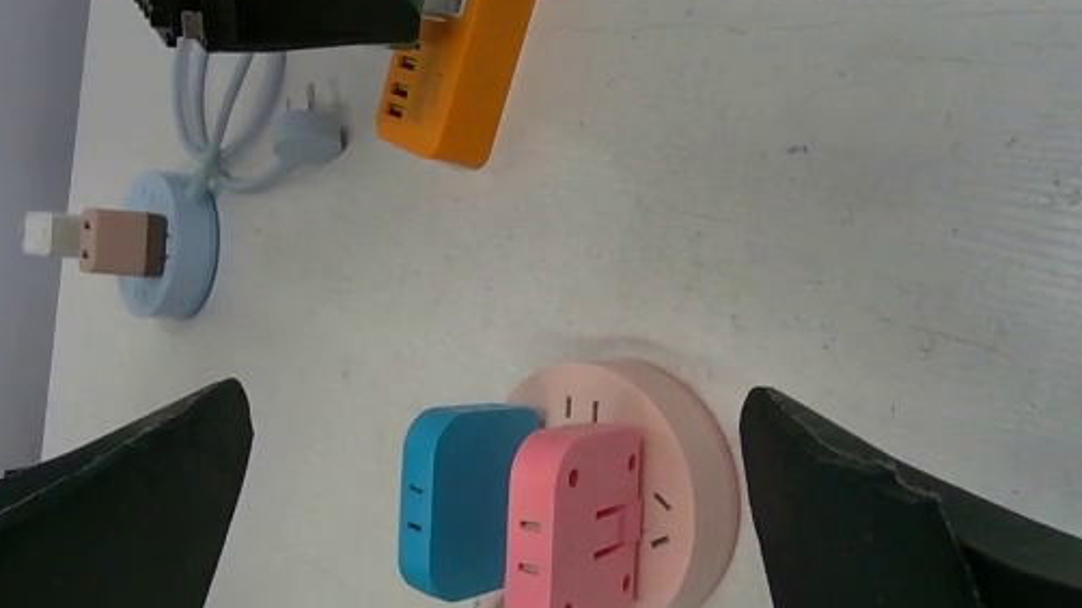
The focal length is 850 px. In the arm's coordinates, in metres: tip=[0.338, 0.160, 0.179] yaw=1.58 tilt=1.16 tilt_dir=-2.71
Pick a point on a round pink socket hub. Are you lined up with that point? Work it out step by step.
Round pink socket hub: at (688, 460)
Spot straight below the gripper: (861, 403)
Gap right in the picture ~ -0.048 m
Gap up in the picture ~ -0.019 m
Picture right, in the arm's axes = (cos(yaw), sin(yaw)) = (cos(1.58), sin(1.58)) = (-0.009, 1.000)
Picture up, in the arm's axes = (-sin(yaw), cos(yaw)) = (-1.000, -0.009)
Move = gap right * picture right + gap up * picture up = -0.048 * (-0.009, 1.000) + (-0.019) * (-1.000, -0.009) = (0.019, -0.048) m
New position = tip + move = (0.338, 0.160) + (0.019, -0.048) = (0.357, 0.112) m
Length of the move = sqrt(0.019**2 + (-0.048)**2) = 0.052 m
Lined up (within 0.02 m)? 0.052 >= 0.02, so no
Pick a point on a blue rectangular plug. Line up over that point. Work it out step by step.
Blue rectangular plug: at (458, 447)
Spot straight below the gripper: (861, 403)
Gap right in the picture ~ -0.105 m
Gap up in the picture ~ -0.015 m
Picture right, in the arm's axes = (cos(yaw), sin(yaw)) = (cos(1.58), sin(1.58)) = (-0.009, 1.000)
Picture up, in the arm's axes = (-sin(yaw), cos(yaw)) = (-1.000, -0.009)
Move = gap right * picture right + gap up * picture up = -0.105 * (-0.009, 1.000) + (-0.015) * (-1.000, -0.009) = (0.016, -0.105) m
New position = tip + move = (0.338, 0.160) + (0.016, -0.105) = (0.354, 0.055) m
Length of the move = sqrt(0.016**2 + (-0.105)**2) = 0.106 m
Lined up to begin with (within 0.02 m)? 0.106 >= 0.02, so no
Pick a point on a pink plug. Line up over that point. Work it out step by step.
Pink plug: at (574, 481)
Spot straight below the gripper: (861, 403)
Gap right in the picture ~ -0.057 m
Gap up in the picture ~ -0.023 m
Picture right, in the arm's axes = (cos(yaw), sin(yaw)) = (cos(1.58), sin(1.58)) = (-0.009, 1.000)
Picture up, in the arm's axes = (-sin(yaw), cos(yaw)) = (-1.000, -0.009)
Move = gap right * picture right + gap up * picture up = -0.057 * (-0.009, 1.000) + (-0.023) * (-1.000, -0.009) = (0.024, -0.057) m
New position = tip + move = (0.338, 0.160) + (0.024, -0.057) = (0.362, 0.103) m
Length of the move = sqrt(0.024**2 + (-0.057)**2) = 0.062 m
Lined up to begin with (within 0.02 m)? 0.062 >= 0.02, so no
